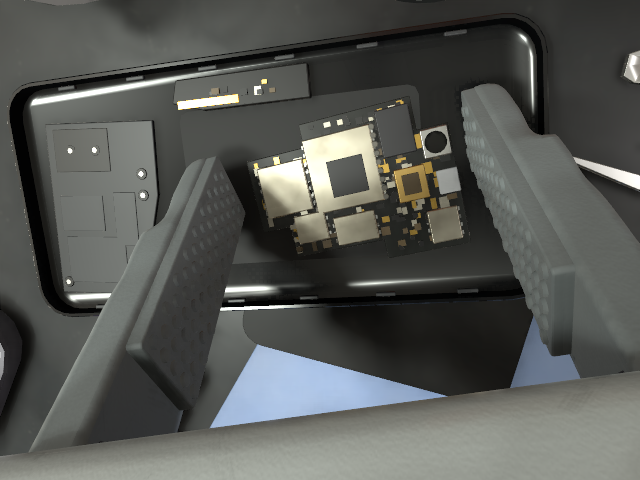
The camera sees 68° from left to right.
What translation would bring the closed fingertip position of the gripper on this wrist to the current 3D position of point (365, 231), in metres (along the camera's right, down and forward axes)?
(0.007, 0.025, 0.001)

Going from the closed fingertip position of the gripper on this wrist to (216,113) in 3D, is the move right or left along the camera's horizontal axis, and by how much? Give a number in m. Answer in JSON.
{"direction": "left", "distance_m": 0.039}

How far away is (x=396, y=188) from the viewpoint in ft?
0.466

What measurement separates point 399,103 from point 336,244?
46 mm

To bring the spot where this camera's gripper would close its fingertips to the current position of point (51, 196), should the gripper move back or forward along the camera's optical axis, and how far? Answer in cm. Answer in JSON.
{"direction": "forward", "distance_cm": 2.1}

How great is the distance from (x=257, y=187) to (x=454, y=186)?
6.0 centimetres

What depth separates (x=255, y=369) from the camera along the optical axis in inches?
6.55

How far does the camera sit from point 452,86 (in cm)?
13.5

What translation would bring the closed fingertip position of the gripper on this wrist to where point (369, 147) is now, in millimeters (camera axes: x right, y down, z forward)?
(8, 1, -3)

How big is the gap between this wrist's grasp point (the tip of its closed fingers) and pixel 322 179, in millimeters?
11

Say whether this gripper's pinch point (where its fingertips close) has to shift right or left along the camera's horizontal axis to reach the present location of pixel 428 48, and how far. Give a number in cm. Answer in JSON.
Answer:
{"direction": "right", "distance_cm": 2.4}

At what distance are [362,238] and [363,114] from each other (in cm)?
3.7

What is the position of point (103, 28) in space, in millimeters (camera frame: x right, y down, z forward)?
(-69, -68, 151)

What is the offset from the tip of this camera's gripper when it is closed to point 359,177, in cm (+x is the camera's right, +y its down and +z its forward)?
(0.5, 0.9, -0.2)

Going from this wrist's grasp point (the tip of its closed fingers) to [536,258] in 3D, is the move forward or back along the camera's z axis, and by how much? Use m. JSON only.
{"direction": "back", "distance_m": 0.066}

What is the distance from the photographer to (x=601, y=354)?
0.067m

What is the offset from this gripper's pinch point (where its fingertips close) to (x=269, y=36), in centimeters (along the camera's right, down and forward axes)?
(-2.2, -3.4, 0.0)

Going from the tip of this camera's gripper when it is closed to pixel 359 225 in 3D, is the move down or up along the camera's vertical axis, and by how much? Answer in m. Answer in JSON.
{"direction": "down", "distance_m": 0.024}

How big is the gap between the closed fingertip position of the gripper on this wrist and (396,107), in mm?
20

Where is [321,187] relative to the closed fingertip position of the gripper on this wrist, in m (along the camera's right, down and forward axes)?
(-0.006, 0.012, 0.001)
